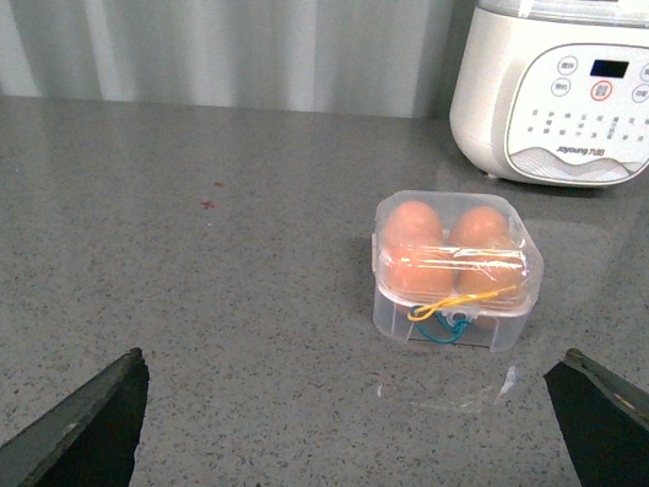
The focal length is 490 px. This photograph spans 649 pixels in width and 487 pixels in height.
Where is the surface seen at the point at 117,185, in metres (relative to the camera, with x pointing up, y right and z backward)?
(0.058, -0.210, -0.490)

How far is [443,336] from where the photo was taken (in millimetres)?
311

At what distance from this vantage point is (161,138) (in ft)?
2.056

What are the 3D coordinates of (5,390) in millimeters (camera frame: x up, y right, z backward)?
(-80, -175, -256)

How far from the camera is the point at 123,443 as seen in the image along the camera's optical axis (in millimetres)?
85

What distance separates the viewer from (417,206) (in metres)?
0.349

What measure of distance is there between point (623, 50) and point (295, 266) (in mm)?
357

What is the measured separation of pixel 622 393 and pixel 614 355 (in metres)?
0.276

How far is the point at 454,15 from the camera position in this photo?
0.700 meters

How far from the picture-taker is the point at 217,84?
74.4cm

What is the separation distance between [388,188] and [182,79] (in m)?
0.400

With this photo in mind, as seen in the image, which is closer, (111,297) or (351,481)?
(351,481)

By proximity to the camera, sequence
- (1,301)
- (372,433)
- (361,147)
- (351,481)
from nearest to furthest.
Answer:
1. (351,481)
2. (372,433)
3. (1,301)
4. (361,147)

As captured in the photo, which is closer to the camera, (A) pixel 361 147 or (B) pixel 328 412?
(B) pixel 328 412

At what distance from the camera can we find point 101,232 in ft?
1.339

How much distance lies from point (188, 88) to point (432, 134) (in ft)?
1.218

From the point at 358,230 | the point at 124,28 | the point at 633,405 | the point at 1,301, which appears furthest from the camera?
the point at 124,28

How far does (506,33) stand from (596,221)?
205mm

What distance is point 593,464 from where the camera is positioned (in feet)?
0.292

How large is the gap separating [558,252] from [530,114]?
145 millimetres

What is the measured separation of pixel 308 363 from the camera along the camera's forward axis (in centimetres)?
29.1

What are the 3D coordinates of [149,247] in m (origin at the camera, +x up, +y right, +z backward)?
(-0.003, -0.143, -0.394)
